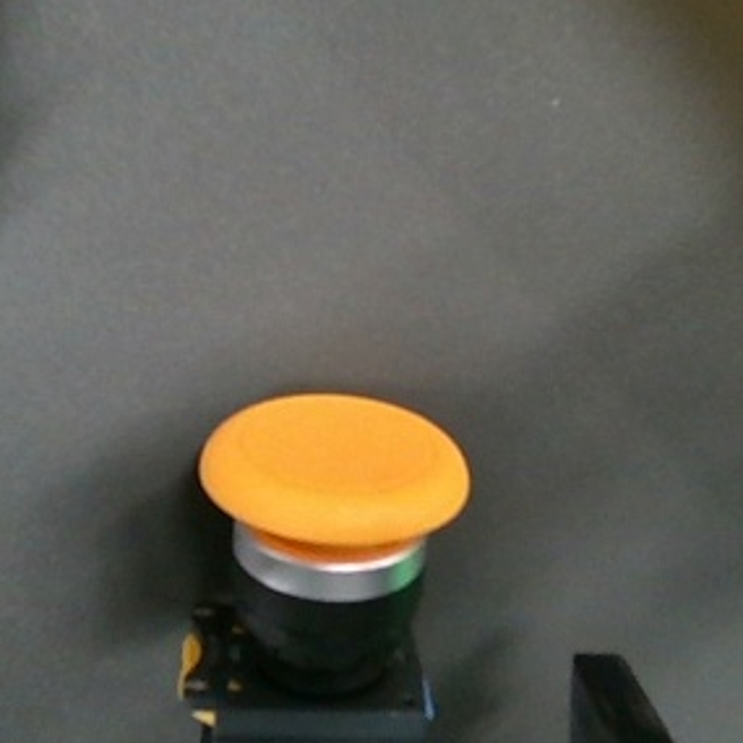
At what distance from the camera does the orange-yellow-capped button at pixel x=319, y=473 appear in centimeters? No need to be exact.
14
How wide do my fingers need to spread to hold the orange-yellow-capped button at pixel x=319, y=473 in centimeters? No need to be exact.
4
